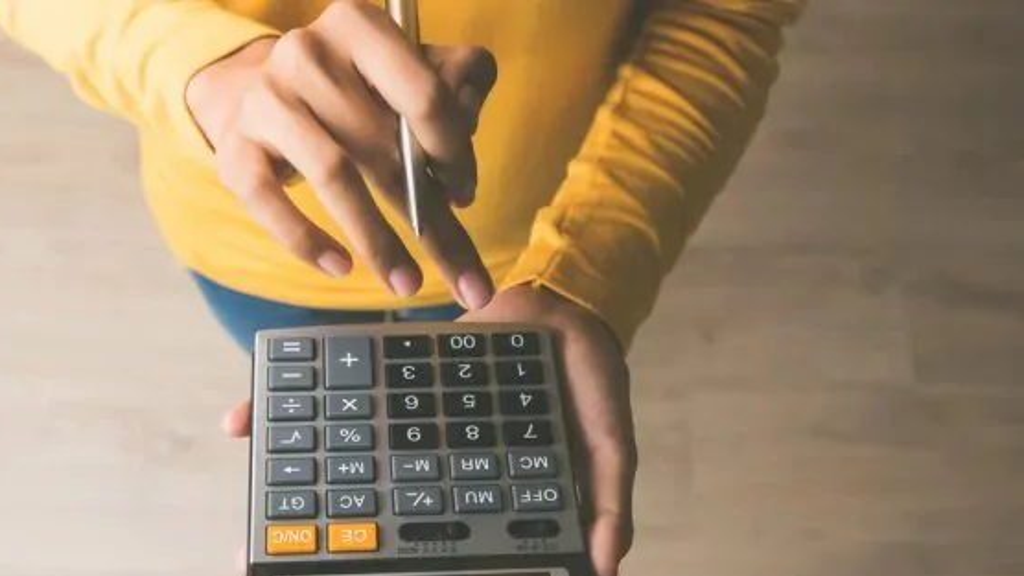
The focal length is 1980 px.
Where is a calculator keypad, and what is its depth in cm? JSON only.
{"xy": [411, 442], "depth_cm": 77.2}
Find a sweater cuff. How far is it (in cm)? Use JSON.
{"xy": [593, 275], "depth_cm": 79.9}
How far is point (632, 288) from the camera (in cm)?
81.0
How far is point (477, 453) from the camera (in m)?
0.768
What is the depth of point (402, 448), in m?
0.772
